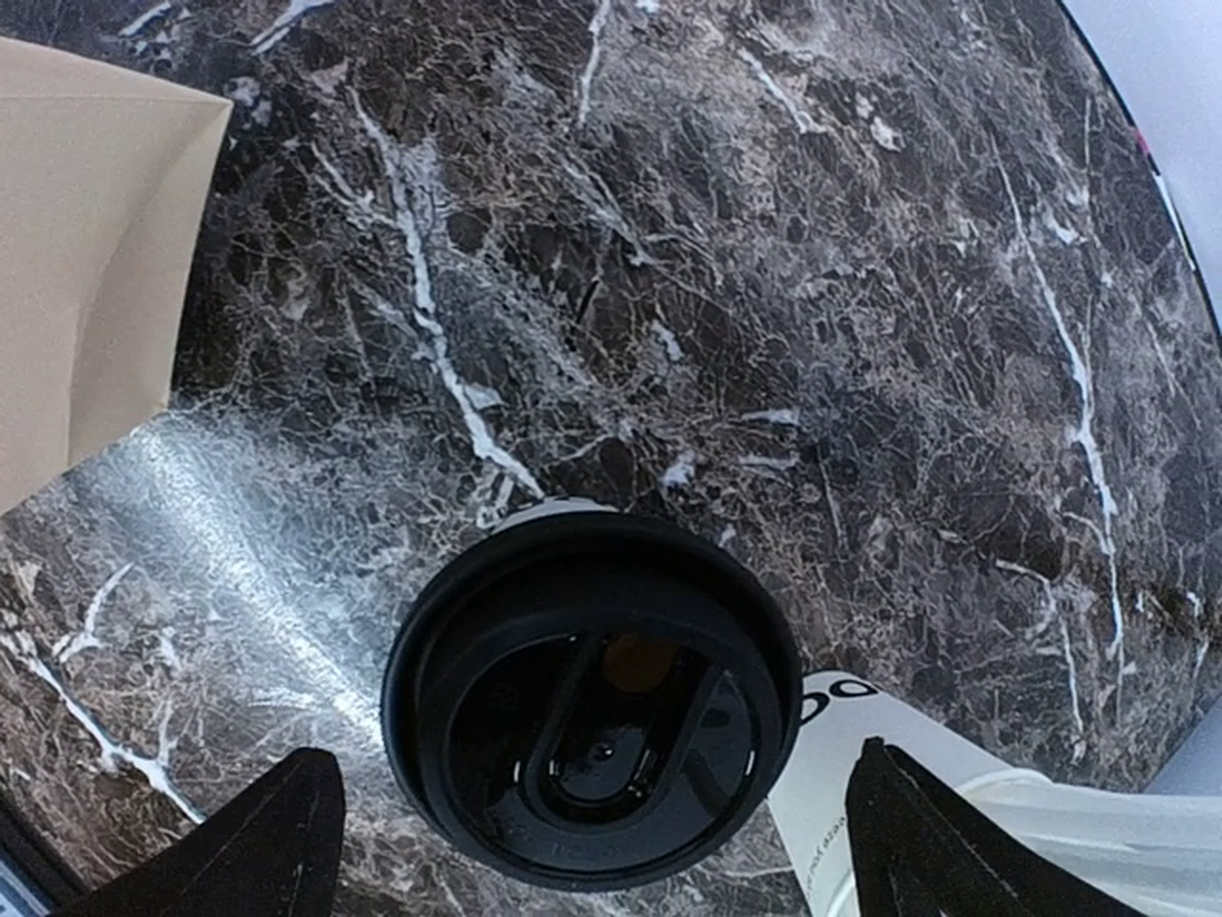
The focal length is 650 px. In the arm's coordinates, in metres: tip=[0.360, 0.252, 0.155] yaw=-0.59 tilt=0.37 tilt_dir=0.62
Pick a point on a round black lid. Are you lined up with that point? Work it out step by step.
Round black lid: at (592, 696)
Spot straight below the gripper: (581, 729)
Offset right in the picture ≈ 0.003 m
Offset up in the picture ≈ 0.007 m
Picture right, in the arm's axes = (cos(yaw), sin(yaw)) = (cos(-0.59), sin(-0.59)) = (0.831, -0.556)
Picture up, in the arm's axes = (-sin(yaw), cos(yaw)) = (0.556, 0.831)
Move = offset right * picture right + offset up * picture up = 0.003 * (0.831, -0.556) + 0.007 * (0.556, 0.831) = (0.006, 0.004) m
New position = tip + move = (0.360, 0.252) + (0.006, 0.004) = (0.366, 0.256) m
Length of the move = sqrt(0.006^2 + 0.004^2) = 0.007 m
Lined up (within 0.02 m)? 0.007 < 0.02, so yes
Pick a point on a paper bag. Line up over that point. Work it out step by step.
Paper bag: at (107, 148)
Spot straight below the gripper: (581, 729)
Offset right in the picture ≈ -0.109 m
Offset up in the picture ≈ 0.125 m
Picture right, in the arm's axes = (cos(yaw), sin(yaw)) = (cos(-0.59), sin(-0.59)) = (0.831, -0.556)
Picture up, in the arm's axes = (-sin(yaw), cos(yaw)) = (0.556, 0.831)
Move = offset right * picture right + offset up * picture up = -0.109 * (0.831, -0.556) + 0.125 * (0.556, 0.831) = (-0.021, 0.164) m
New position = tip + move = (0.360, 0.252) + (-0.021, 0.164) = (0.339, 0.416) m
Length of the move = sqrt((-0.021)^2 + 0.164^2) = 0.165 m
Lined up already (within 0.02 m)? 0.165 >= 0.02, so no
